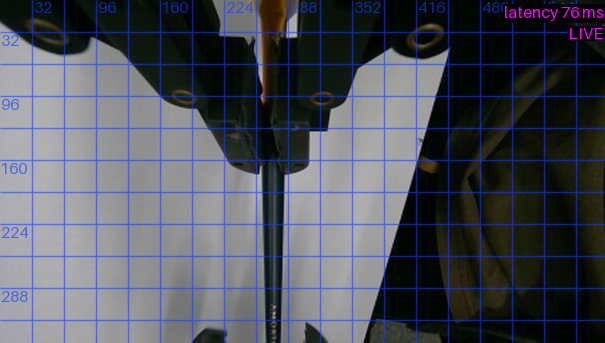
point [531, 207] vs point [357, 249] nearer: point [357, 249]
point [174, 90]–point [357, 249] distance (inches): 5.9
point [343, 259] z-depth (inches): 7.5
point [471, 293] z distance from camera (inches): 11.3
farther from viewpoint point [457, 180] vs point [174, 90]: point [457, 180]
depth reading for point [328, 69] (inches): 2.5
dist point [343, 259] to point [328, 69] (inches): 5.9
